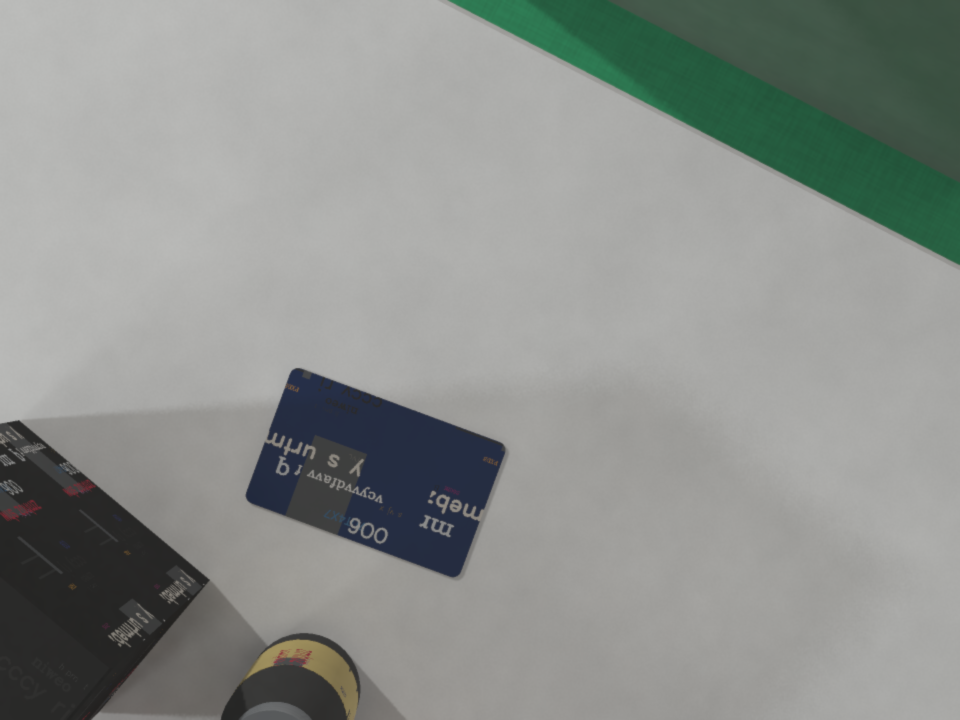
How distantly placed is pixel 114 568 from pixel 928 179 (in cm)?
109.1

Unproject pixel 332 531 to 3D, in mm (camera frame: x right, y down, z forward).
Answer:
(-55, 64, 659)

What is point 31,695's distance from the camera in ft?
1.592

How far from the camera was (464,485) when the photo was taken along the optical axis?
2.162ft

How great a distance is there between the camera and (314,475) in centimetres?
65.9

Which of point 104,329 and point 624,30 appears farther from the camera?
point 624,30

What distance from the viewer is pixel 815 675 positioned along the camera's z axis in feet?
2.169

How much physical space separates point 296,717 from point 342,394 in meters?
0.145

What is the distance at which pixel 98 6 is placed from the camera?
65.7 centimetres

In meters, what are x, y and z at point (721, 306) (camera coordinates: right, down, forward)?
(0.091, -0.020, 0.659)

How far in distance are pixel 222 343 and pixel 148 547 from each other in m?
0.081

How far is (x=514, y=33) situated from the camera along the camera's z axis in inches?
59.56

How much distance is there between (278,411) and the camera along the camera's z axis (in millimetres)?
659

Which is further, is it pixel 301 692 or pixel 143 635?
pixel 301 692

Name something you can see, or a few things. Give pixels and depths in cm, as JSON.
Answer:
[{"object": "card", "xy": [375, 472], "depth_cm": 65.9}]

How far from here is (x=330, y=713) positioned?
580 mm

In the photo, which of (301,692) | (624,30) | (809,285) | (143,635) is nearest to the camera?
(143,635)

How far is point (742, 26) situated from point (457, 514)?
80.3 cm
